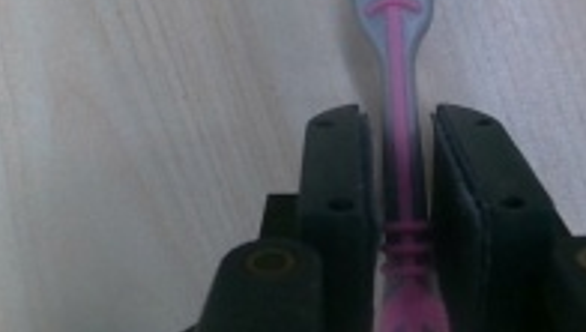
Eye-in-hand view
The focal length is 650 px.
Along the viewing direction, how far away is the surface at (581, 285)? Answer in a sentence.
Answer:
It's about 63 mm away.
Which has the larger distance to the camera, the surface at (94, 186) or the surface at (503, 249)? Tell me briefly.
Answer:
The surface at (94, 186).
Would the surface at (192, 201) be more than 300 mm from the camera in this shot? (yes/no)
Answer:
no
